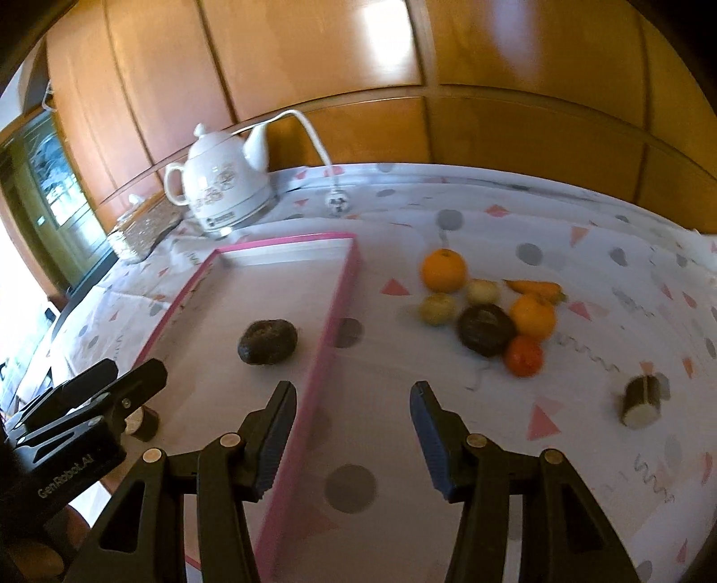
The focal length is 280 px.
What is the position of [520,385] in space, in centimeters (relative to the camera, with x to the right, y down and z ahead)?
(11.7, 5.1, 16.2)

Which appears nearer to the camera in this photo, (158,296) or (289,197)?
(158,296)

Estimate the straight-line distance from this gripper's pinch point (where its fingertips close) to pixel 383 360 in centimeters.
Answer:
7.0

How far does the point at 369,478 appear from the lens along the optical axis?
0.141 metres

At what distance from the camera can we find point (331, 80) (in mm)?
324

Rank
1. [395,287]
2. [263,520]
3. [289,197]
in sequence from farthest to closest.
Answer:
1. [289,197]
2. [395,287]
3. [263,520]

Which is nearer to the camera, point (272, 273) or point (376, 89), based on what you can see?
point (272, 273)

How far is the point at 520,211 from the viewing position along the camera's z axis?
297 millimetres

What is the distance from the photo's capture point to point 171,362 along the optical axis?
0.229 m

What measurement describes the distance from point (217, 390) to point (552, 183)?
50.5 centimetres

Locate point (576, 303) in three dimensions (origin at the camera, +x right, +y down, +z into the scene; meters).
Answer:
(0.210, -0.008, 0.195)

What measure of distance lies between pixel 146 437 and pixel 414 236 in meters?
0.329

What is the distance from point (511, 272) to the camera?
236 millimetres

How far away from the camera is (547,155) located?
29.4 cm

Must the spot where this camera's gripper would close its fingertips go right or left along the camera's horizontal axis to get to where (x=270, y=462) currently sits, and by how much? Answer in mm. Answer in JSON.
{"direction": "left", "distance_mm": 27}

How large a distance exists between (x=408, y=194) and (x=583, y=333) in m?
0.292

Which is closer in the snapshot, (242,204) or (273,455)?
(273,455)

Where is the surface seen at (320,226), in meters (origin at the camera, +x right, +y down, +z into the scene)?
(-0.038, -0.102, 0.316)

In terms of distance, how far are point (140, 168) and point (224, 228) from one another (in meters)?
0.582

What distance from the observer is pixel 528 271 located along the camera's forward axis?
0.233 metres

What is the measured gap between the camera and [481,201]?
0.324m

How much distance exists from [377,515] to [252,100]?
0.610 m

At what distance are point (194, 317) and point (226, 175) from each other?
0.742ft

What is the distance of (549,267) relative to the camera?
0.231 metres

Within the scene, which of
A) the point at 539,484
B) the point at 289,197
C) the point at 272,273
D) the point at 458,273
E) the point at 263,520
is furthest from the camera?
the point at 289,197

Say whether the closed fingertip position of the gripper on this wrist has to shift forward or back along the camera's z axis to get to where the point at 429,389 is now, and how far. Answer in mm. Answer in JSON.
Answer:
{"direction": "back", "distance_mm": 26}

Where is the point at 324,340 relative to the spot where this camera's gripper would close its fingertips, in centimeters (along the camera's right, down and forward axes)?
(-2.0, -1.8, 5.6)
